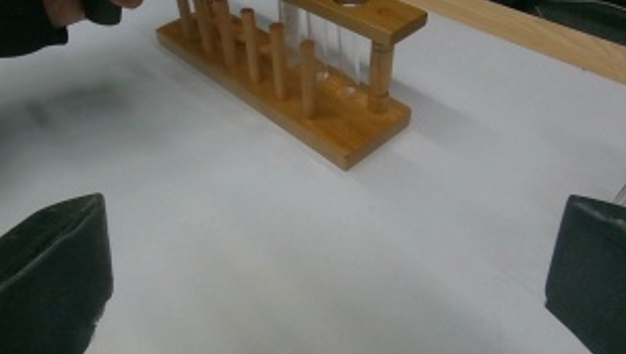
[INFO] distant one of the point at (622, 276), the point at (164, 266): the point at (164, 266)
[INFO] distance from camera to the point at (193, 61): 38 centimetres
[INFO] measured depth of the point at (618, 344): 8 centimetres
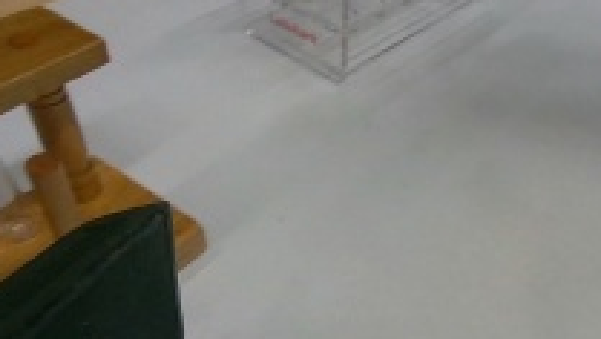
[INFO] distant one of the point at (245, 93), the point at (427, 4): the point at (427, 4)
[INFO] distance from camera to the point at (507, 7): 43 centimetres
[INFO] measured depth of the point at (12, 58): 22 centimetres
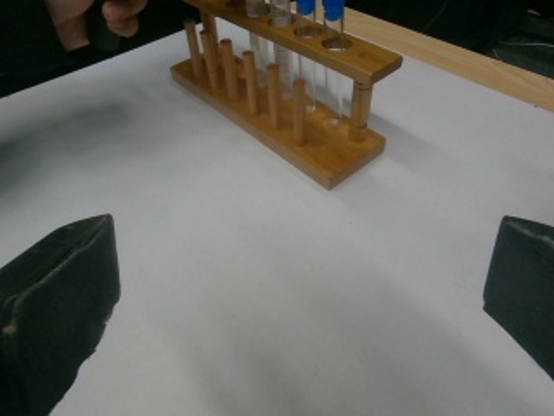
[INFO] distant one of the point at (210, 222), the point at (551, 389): the point at (210, 222)
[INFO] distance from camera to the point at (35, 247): 7 centimetres
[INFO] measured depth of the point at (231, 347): 22 centimetres
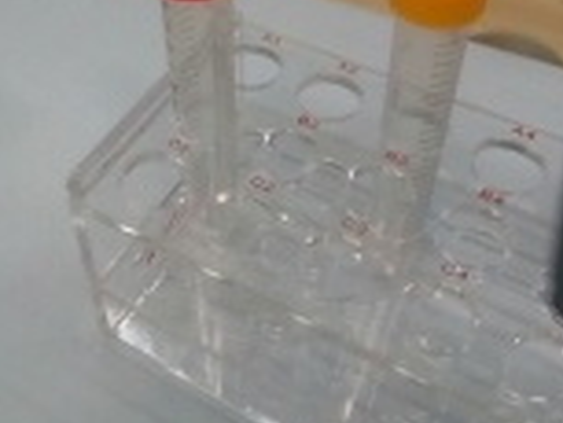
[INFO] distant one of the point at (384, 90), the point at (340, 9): the point at (340, 9)
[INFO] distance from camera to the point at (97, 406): 23 centimetres
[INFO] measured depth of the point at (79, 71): 32 centimetres
